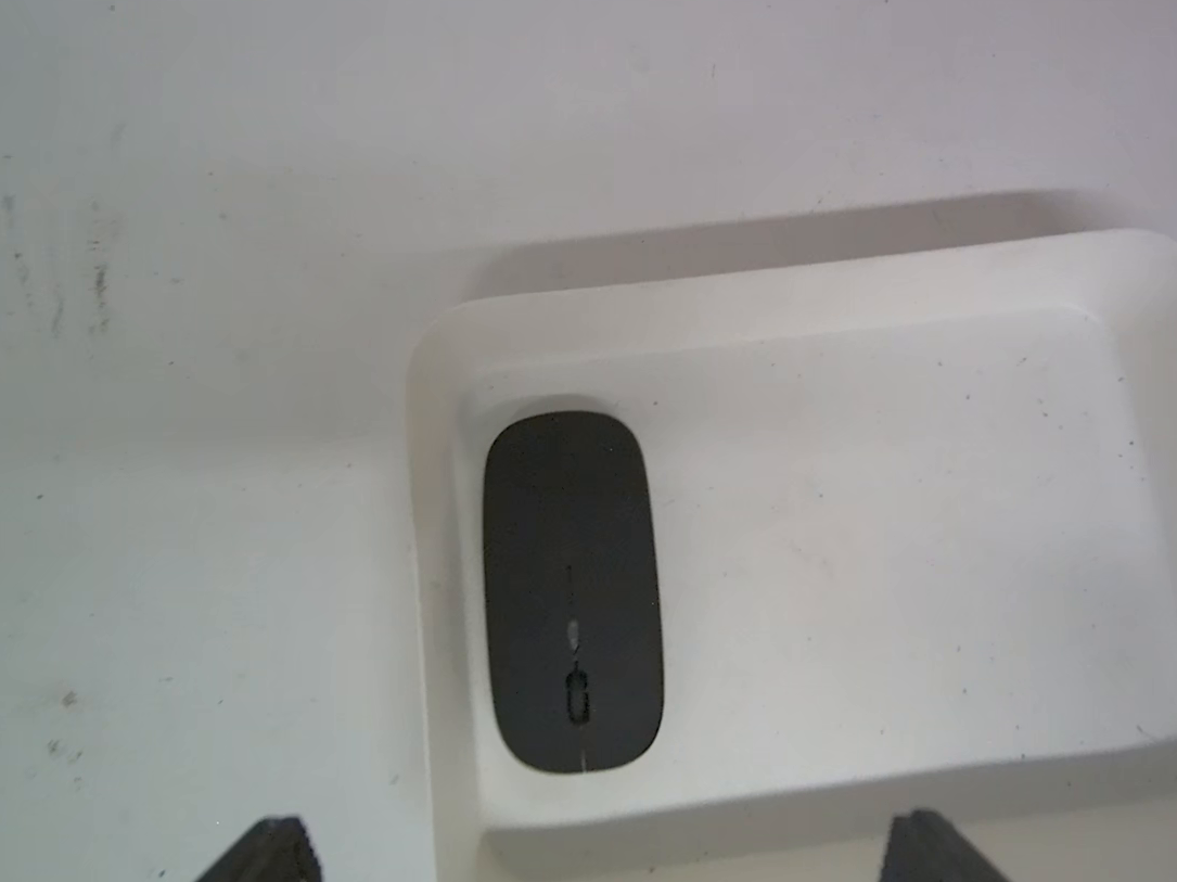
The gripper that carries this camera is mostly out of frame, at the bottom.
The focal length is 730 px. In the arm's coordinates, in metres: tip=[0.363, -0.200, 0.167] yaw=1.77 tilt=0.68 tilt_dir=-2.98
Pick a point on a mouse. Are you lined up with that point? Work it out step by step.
Mouse: at (572, 588)
Spot straight below the gripper: (592, 702)
Offset right in the image ≈ -0.007 m
Offset up in the image ≈ 0.033 m
Image right, in the arm's axes = (cos(yaw), sin(yaw)) = (cos(1.77), sin(1.77)) = (-0.198, 0.980)
Image up, in the arm's axes = (-sin(yaw), cos(yaw)) = (-0.980, -0.198)
Move = offset right × image right + offset up × image up = -0.007 × (-0.198, 0.980) + 0.033 × (-0.980, -0.198) = (-0.031, -0.013) m
New position = tip + move = (0.363, -0.200) + (-0.031, -0.013) = (0.332, -0.213) m
Distance to move = √((-0.031)² + (-0.013)²) = 0.034 m
Lined up (within 0.02 m)? 0.034 ≥ 0.02, so no
